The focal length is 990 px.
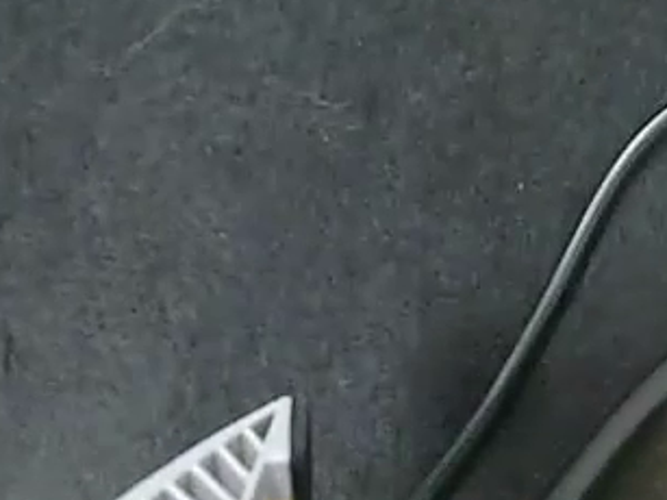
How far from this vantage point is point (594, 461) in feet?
0.497

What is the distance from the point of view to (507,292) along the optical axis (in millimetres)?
153

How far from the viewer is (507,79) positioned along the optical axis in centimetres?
15.5

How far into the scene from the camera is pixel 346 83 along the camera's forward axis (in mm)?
157

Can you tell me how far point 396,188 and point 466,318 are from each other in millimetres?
23

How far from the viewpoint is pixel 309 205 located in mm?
157

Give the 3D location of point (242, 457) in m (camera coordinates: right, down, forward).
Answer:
(-0.011, 0.025, 0.118)

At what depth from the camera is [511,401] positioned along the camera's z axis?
153mm

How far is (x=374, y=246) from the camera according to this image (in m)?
0.156

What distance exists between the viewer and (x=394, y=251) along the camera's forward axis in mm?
155

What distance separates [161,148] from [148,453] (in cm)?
4.9

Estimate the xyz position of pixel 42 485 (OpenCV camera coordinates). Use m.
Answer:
(-0.047, 0.038, 0.160)

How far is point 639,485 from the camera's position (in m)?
0.151

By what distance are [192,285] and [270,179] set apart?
2.1cm

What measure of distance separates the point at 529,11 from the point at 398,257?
0.043 m

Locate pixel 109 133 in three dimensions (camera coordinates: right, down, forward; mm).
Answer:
(-36, -19, 161)

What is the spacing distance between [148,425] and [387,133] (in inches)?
2.37

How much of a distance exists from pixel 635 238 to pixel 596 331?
1.6cm
